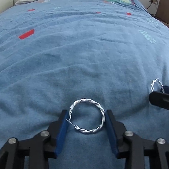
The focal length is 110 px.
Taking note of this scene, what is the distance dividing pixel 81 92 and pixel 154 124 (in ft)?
0.321

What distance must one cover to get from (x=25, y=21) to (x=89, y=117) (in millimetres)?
383

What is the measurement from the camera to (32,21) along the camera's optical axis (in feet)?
0.964

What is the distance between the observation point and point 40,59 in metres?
0.162

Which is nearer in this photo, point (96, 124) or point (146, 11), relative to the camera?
point (96, 124)

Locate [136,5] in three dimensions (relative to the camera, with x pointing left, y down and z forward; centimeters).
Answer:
(-52.9, -82.3, 84.8)

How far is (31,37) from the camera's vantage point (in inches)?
8.23

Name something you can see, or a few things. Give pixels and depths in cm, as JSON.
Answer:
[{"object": "blue bedspread", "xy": [70, 51], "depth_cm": 17.8}]

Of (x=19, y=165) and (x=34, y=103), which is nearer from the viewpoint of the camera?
(x=19, y=165)

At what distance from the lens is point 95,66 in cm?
15.9

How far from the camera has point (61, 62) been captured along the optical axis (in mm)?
160

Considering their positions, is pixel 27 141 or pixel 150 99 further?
pixel 150 99

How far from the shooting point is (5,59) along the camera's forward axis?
0.530 feet

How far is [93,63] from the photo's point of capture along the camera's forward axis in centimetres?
16.4

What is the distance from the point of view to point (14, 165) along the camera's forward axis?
0.137 feet

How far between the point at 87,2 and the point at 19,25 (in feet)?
1.789

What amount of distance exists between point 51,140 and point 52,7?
0.596 metres

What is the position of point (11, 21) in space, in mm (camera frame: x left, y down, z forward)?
(294, -247, 322)
